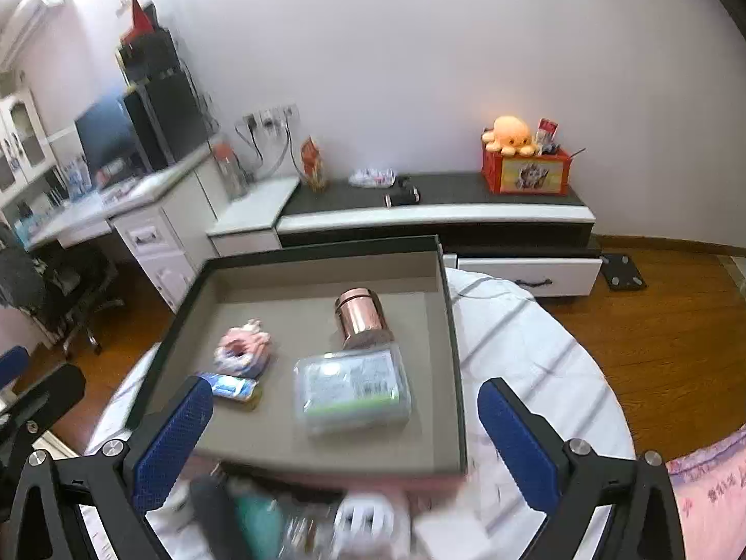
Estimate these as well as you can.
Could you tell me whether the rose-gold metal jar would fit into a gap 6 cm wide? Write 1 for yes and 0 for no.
1
